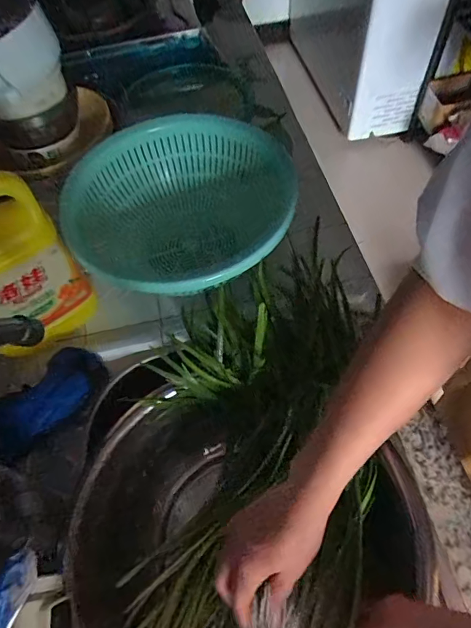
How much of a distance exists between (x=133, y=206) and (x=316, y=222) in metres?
0.273

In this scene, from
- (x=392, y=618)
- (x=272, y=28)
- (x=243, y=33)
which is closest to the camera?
(x=392, y=618)

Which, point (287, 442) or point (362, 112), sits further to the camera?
point (362, 112)

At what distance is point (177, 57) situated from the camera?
76.9cm

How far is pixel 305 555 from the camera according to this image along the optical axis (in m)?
0.372

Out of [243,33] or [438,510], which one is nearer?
[438,510]

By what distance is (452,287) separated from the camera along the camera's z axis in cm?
29.3

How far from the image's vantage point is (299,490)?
393 mm

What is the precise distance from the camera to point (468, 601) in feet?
1.294

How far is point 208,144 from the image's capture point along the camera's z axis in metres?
0.622

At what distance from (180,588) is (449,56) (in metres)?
1.889

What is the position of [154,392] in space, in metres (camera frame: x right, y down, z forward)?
(-0.094, 0.091, 0.496)

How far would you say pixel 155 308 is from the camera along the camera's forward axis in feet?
1.896

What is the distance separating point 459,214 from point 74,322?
451 mm

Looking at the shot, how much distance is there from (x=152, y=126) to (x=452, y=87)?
5.216 ft

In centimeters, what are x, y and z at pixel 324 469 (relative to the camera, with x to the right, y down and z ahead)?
(7.6, 13.3, 36.9)

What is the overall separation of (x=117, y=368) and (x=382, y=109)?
1.706 metres

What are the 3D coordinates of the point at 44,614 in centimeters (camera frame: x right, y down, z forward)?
(-15.0, 23.6, 33.7)

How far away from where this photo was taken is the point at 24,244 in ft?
1.417

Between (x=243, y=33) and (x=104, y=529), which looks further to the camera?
(x=243, y=33)

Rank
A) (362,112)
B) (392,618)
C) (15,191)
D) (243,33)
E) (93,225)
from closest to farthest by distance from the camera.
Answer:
(392,618) < (15,191) < (93,225) < (243,33) < (362,112)

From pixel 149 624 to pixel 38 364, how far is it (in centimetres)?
30.7

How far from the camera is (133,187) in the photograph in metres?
0.618
